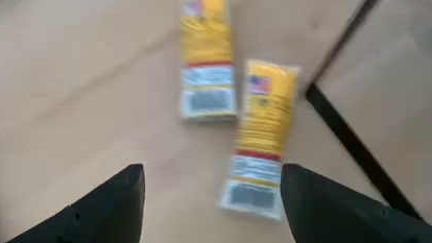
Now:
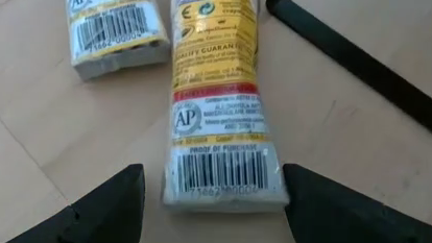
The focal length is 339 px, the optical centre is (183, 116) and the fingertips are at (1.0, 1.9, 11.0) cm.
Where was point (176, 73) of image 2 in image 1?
[239, 137]
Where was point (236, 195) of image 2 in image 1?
[257, 211]
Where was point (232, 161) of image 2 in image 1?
[258, 194]
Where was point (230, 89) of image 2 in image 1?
[265, 156]
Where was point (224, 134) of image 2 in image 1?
[257, 180]
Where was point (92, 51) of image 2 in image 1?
[194, 113]
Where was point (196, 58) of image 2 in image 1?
[251, 133]
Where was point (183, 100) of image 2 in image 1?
[240, 155]
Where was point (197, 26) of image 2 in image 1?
[256, 113]
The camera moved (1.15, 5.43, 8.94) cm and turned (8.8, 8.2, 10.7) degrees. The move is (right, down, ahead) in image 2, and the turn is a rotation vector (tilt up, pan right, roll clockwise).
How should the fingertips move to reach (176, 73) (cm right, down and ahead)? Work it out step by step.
Match in image 1: (239, 137)
Lens distortion: small
Without the rotation = (239, 137) rotated by (-8.8, -8.2, -10.7) degrees = (199, 183)
Parallax in y = 183 - 73 = 110 px
Pixels from centre = 183 - 116 = 67 px
Depth = (focal length * move down - pixels from centre * move ahead) / parallax = (339 * 5.43 - 67 * 8.94) / 110 = (1840.77 - 598.98) / 110 = 1241.79 / 110 = 11.3 cm
Right of the camera = (x - centre x) * depth / focal length = (176 - 183) * 11.3 / 339 = -0.2 cm
Down from the camera = (y - centre y) * depth / focal length = (73 - 116) * 11.3 / 339 = -1.4 cm
From the fingertips = (right, down, depth) - fingertips = (-0.2, -1.4, 11.3) - (1.0, 1.9, 11.0) = (-1.2, -3.3, 0.3) cm
Between the fingers? no
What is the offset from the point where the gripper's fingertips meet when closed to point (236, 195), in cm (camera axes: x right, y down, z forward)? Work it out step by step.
Match in image 1: (257, 211)
Lens distortion: small
Without the rotation = (257, 211) rotated by (-8.8, -8.2, -10.7) degrees = (232, 255)
Parallax in y = 255 - 195 = 60 px
Pixels from centre = 255 - 116 = 139 px
Depth = (focal length * move down - pixels from centre * move ahead) / parallax = (339 * 5.43 - 139 * 8.94) / 60 = (1840.77 - 1242.66) / 60 = 598.11 / 60 = 10.0 cm
Right of the camera = (x - centre x) * depth / focal length = (236 - 183) * 10.0 / 339 = 1.6 cm
Down from the camera = (y - centre y) * depth / focal length = (195 - 116) * 10.0 / 339 = 2.3 cm
From the fingertips = (right, down, depth) - fingertips = (1.6, 2.3, 10.0) - (1.0, 1.9, 11.0) = (0.6, 0.4, -1.0) cm
Between the fingers? yes
